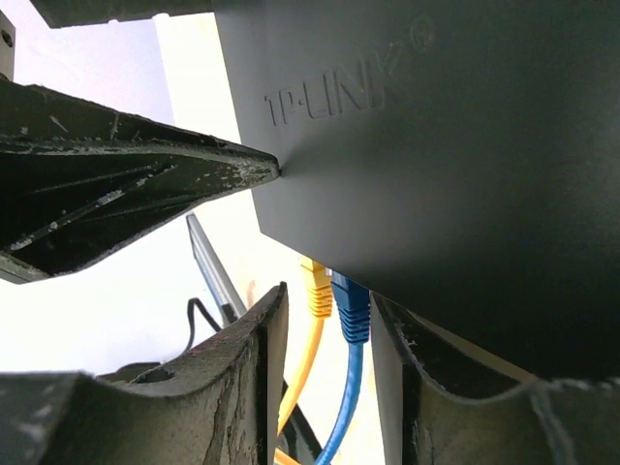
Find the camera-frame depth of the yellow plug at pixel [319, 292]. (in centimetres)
Looks like 16.8cm.

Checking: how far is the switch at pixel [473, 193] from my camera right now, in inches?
2.5in.

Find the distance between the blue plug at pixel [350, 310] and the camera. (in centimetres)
Somewhere near 14.1cm.

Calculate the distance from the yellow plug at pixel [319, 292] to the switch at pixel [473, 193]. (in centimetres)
That's roughly 11.0cm.

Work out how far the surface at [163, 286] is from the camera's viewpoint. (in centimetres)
Approximately 70.3cm.

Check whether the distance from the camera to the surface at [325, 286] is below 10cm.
nope

